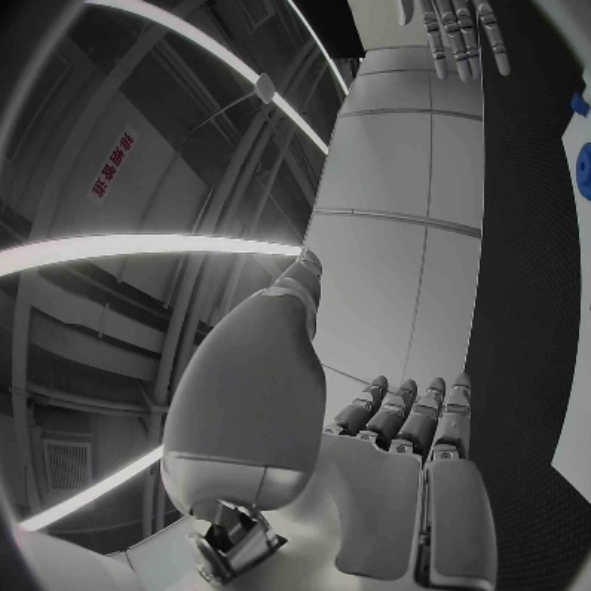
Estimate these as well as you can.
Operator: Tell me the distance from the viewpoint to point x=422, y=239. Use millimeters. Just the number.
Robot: 1001
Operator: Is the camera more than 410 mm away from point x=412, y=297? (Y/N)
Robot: Y
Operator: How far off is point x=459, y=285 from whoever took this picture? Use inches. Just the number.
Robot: 33.3
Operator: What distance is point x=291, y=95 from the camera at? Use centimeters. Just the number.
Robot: 221.8
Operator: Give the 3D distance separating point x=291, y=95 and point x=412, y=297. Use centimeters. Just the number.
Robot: 254.7
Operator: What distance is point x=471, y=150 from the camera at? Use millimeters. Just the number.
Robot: 907
